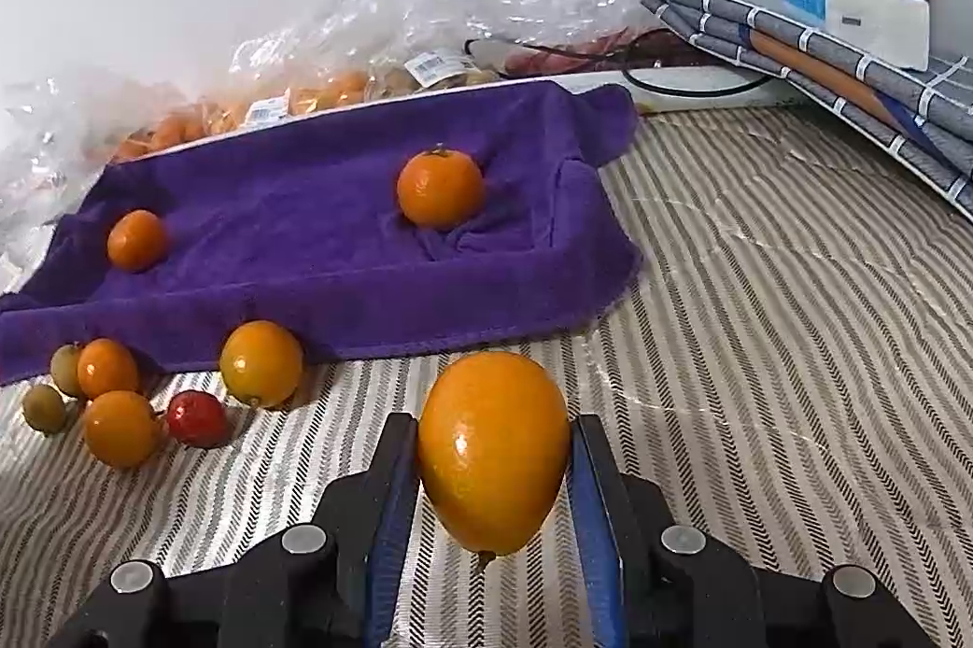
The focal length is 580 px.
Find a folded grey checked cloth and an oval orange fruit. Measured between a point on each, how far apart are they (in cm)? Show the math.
Folded grey checked cloth: pixel (903, 106), depth ≈ 24.0 cm
Oval orange fruit: pixel (494, 453), depth ≈ 10.2 cm
Difference across the image ≈ 25.2 cm
Depth difference = 24.0 - 10.2 = 13.8 cm
Total distance = √(difference across the image² + depth difference²) = √(25.2² + 13.8²) = 28.7 cm
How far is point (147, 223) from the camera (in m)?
0.316
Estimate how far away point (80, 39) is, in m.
0.497
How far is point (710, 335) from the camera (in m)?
0.207
